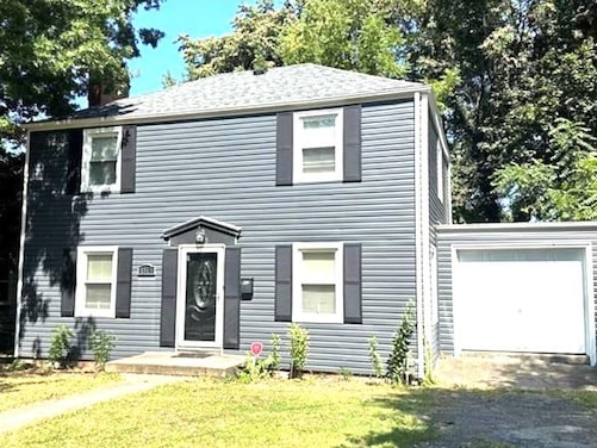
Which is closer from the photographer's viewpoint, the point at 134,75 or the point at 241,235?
the point at 241,235

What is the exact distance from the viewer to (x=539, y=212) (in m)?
17.9

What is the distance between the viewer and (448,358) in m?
11.7

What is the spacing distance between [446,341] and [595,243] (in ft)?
11.0

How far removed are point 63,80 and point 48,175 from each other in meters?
2.53

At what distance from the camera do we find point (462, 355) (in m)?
11.9

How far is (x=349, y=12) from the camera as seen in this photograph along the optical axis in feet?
75.3

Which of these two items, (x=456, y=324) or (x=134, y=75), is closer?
(x=456, y=324)

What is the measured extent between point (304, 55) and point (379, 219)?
13258 millimetres

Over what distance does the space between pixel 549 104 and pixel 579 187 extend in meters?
5.09

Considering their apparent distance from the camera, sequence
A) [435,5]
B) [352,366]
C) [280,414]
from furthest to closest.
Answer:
[435,5]
[352,366]
[280,414]

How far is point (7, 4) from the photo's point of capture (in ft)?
35.4

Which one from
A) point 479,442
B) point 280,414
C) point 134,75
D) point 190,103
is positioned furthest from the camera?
point 134,75

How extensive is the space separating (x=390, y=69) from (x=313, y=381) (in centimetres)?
1465

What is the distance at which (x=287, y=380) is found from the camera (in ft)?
33.4

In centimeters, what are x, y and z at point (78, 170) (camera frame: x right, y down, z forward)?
(-453, -109, 1254)

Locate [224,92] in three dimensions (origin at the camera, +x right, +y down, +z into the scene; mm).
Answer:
(-1570, -2800, 12915)

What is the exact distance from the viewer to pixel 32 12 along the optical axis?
39.1 feet

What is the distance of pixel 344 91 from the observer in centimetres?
1103

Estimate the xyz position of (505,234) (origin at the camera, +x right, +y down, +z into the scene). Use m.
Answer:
(4.04, 0.20, 11.74)

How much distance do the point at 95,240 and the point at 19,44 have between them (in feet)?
12.9

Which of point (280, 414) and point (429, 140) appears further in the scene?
point (429, 140)

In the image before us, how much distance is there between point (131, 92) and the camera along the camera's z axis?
1877cm
